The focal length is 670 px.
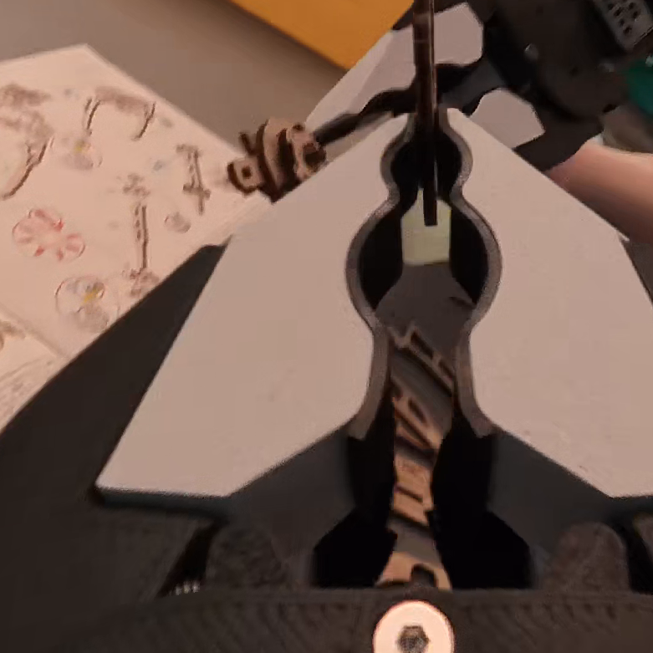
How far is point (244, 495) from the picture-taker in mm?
72

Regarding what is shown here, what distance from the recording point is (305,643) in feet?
0.190

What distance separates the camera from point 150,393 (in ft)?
0.269

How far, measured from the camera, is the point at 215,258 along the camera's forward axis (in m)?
0.097

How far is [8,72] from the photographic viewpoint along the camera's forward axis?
0.985ft

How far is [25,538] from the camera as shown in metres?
0.072

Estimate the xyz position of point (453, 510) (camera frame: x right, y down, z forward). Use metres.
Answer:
(0.046, 0.058, 0.244)

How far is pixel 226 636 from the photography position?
2.33 inches

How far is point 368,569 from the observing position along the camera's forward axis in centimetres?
22.0

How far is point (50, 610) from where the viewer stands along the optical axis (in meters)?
0.067
